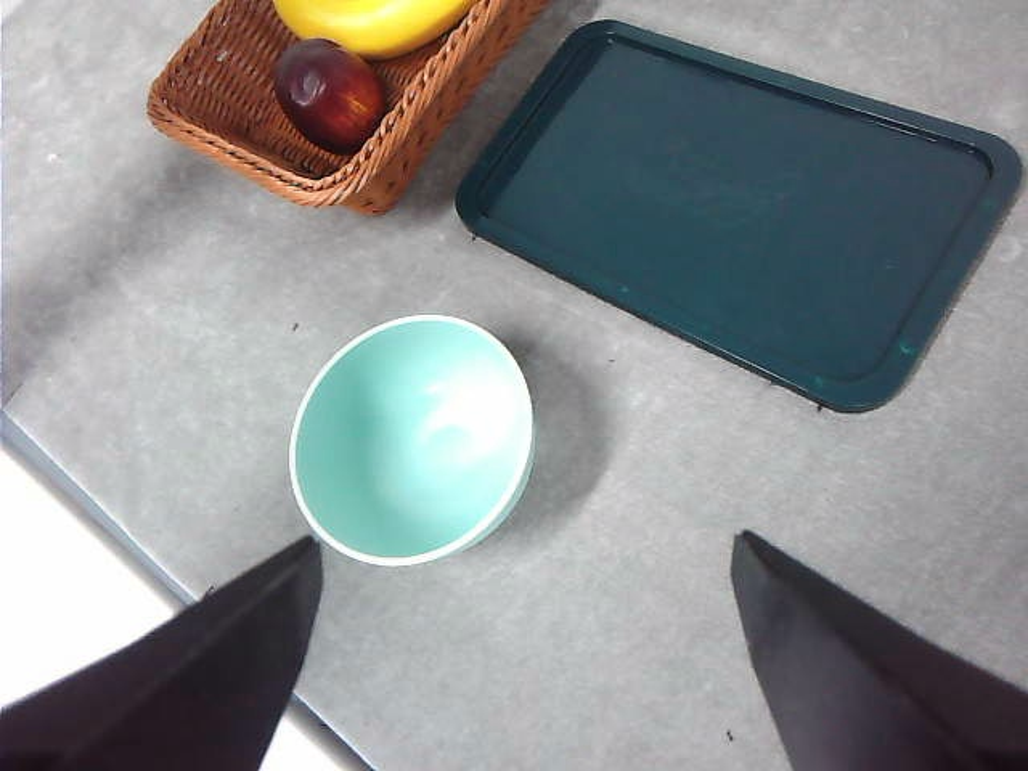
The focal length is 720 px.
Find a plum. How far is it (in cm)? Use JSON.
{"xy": [330, 90], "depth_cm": 42.7}
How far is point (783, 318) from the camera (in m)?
0.358
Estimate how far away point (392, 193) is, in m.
0.445
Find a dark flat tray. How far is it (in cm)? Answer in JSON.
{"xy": [739, 211], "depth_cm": 38.6}
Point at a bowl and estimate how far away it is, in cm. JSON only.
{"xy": [413, 439], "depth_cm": 38.7}
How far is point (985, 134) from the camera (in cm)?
35.9
